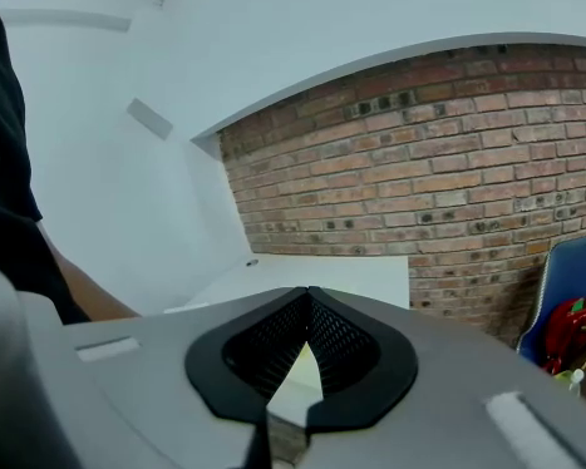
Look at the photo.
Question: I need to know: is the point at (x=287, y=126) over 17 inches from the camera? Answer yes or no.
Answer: yes

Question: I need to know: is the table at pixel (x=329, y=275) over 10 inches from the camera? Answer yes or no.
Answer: yes

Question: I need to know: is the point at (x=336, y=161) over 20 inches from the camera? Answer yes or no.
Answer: yes

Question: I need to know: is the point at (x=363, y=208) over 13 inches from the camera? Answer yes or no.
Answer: yes

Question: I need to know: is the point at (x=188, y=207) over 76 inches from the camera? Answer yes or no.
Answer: no

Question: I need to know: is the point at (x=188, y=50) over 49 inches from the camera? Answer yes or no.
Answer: no

